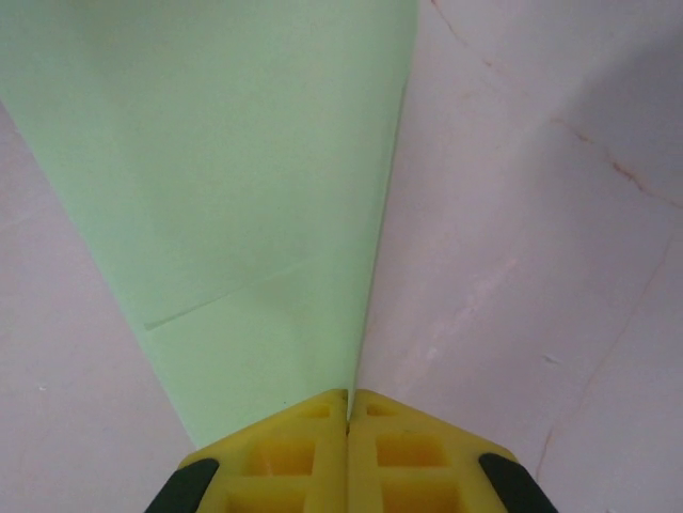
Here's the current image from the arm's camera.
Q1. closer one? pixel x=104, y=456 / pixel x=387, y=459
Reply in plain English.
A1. That would be pixel x=387, y=459.

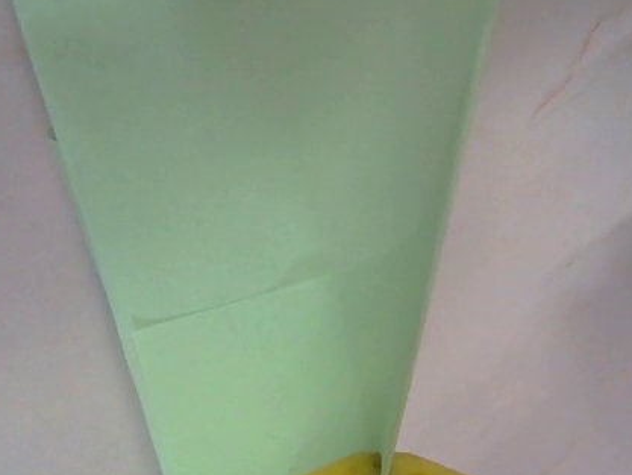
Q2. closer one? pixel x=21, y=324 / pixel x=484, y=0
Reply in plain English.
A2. That would be pixel x=21, y=324.

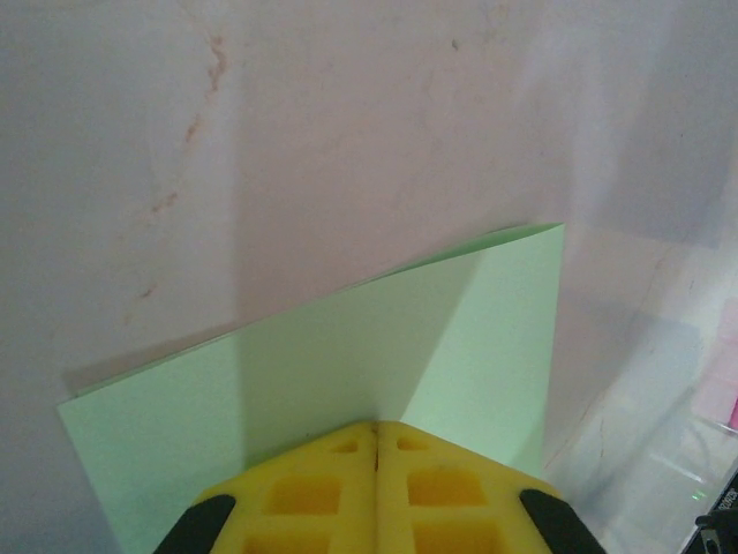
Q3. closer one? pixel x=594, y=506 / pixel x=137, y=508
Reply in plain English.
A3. That would be pixel x=137, y=508.

